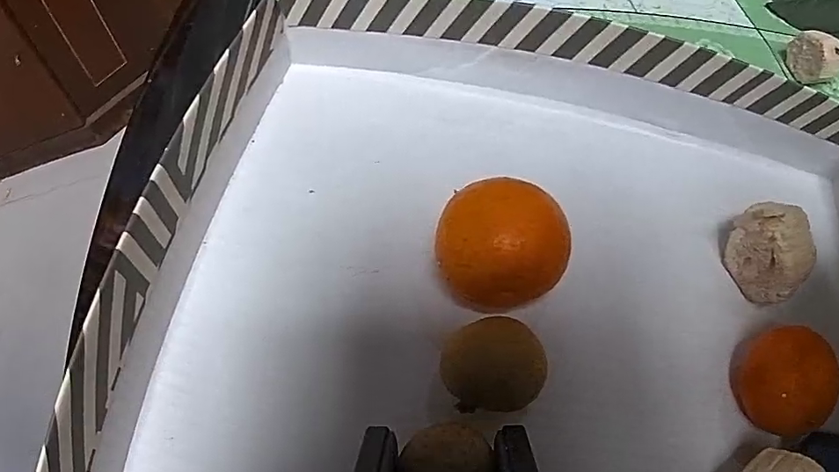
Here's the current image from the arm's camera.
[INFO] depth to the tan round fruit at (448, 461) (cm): 11.1
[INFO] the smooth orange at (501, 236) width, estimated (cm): 3.4
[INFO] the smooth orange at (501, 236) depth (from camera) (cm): 12.5
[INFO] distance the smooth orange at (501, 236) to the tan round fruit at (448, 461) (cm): 5.3
